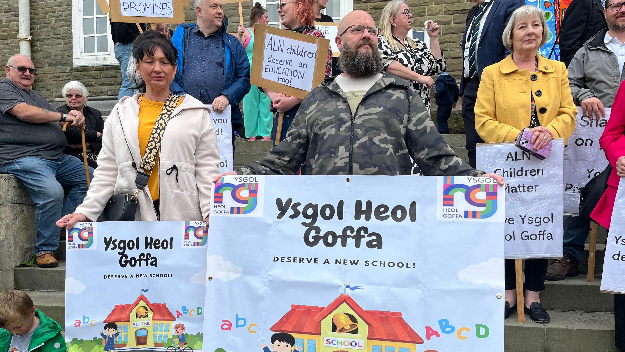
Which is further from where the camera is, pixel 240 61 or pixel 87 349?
pixel 240 61

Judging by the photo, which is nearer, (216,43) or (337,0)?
(216,43)

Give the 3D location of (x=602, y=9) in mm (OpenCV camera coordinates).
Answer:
(2907, -1669, 5438)

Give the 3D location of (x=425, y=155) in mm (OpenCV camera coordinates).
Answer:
(570, -102, 2740)

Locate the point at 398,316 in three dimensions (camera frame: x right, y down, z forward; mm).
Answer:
(388, 633, 2453)

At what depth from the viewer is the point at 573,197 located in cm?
429

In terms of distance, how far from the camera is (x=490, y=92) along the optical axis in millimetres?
3998

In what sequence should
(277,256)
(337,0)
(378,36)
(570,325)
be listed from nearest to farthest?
1. (277,256)
2. (570,325)
3. (378,36)
4. (337,0)

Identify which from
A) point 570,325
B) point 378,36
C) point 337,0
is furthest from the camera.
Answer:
point 337,0

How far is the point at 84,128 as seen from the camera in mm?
5941

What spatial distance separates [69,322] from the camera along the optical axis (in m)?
2.99

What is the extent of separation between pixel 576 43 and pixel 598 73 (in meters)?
0.91

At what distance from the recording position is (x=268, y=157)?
2918mm

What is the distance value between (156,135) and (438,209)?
159cm

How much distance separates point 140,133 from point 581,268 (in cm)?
361

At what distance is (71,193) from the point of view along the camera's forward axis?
559 centimetres

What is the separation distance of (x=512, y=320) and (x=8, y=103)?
4.83 meters

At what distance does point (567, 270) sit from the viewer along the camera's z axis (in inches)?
168

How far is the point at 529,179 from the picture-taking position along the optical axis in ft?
12.1

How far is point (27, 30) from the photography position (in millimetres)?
11695

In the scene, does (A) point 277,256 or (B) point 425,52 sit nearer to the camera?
(A) point 277,256

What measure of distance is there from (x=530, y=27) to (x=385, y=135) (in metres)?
1.91

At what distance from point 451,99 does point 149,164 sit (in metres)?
4.02
